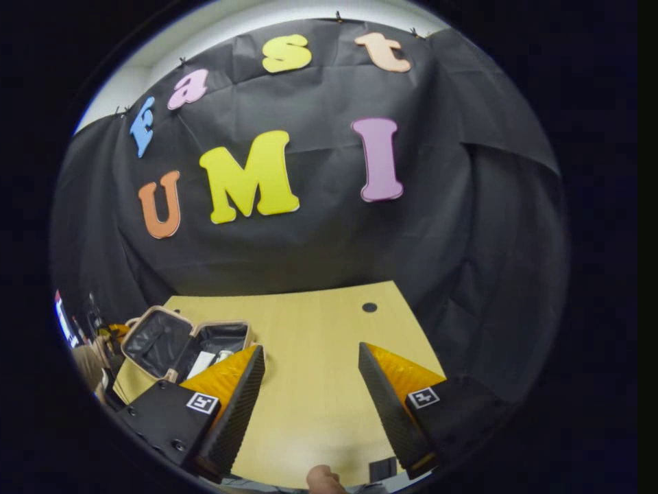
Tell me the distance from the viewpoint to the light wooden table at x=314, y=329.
Estimated at 68.6 centimeters.

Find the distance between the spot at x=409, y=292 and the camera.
93.3 centimeters, roughly.

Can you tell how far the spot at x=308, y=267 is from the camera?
It's roughly 84.6 centimeters from the lens.

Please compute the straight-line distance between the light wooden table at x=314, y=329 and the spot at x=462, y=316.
About 78.8 centimeters, straight-line.

